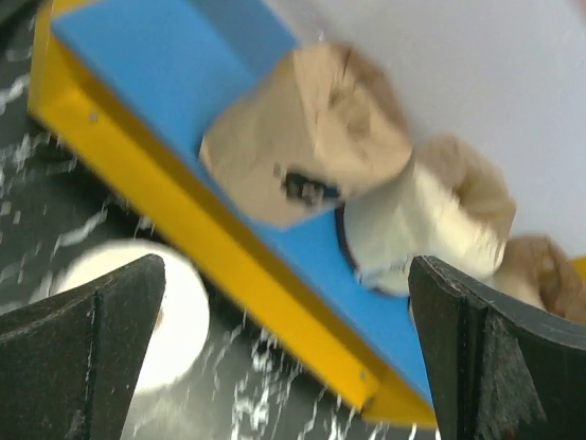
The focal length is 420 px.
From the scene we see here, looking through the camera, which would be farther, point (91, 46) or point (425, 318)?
point (91, 46)

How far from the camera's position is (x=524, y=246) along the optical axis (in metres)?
0.34

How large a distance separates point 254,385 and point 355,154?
301 mm

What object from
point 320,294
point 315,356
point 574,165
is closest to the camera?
point 320,294

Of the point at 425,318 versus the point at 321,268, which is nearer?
the point at 425,318

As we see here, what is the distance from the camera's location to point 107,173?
0.42 metres

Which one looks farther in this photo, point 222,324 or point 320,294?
point 222,324

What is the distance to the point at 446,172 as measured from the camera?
1.008 feet

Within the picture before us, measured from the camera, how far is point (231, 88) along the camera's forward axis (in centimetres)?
36.8

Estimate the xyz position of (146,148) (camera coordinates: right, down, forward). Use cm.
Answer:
(-15.5, -7.5, 44.7)

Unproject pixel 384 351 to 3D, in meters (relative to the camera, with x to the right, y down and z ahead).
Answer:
(0.083, 0.119, 0.376)

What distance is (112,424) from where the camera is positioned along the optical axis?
0.358 feet

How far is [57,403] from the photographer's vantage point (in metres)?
0.08

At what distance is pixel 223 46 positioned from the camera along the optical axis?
14.82 inches

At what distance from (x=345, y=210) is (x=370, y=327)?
10.8 centimetres

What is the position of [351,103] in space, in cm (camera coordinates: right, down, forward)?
(3.9, -7.8, 27.6)

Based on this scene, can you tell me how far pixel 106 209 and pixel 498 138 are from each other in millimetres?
520

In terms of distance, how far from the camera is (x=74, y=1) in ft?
1.00

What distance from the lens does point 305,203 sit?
0.30 m

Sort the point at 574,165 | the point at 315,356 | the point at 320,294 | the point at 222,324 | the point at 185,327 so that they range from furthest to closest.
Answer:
the point at 574,165, the point at 315,356, the point at 222,324, the point at 320,294, the point at 185,327

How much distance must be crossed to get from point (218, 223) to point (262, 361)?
160mm

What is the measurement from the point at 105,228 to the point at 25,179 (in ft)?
0.26

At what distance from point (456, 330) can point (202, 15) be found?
0.36 metres
